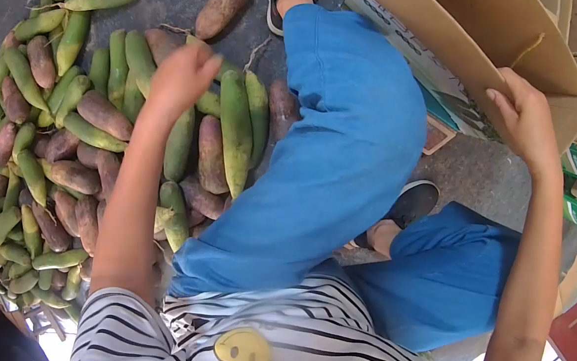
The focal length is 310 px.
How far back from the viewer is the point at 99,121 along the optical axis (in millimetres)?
560

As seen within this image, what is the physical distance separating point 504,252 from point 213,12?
65.9 cm

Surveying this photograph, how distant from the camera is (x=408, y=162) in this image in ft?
0.858

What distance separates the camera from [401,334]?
0.385 metres

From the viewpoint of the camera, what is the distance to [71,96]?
0.569 meters

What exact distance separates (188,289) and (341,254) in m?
0.309

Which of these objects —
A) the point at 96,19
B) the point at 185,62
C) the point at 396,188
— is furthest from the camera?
the point at 96,19

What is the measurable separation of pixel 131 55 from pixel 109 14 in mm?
208

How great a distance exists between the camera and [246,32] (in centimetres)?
60.9

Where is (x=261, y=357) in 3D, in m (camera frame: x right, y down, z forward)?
(-0.019, 0.134, 0.203)

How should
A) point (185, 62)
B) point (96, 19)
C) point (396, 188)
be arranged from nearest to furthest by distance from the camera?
1. point (396, 188)
2. point (185, 62)
3. point (96, 19)

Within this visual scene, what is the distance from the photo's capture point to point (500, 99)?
293 millimetres

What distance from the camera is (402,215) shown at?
64.1 cm

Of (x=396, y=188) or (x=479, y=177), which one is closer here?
(x=396, y=188)

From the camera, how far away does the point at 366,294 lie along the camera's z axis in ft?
1.352

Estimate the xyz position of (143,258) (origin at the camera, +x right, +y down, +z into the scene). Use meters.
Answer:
(-0.163, 0.087, 0.308)

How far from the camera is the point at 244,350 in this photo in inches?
8.09

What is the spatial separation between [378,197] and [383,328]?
241mm

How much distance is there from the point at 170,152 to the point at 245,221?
0.360 metres

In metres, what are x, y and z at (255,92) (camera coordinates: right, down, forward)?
(-0.065, -0.180, 0.602)

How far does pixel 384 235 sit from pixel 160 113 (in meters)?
0.500

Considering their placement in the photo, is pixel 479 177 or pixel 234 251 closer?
pixel 234 251

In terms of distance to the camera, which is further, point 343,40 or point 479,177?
point 479,177
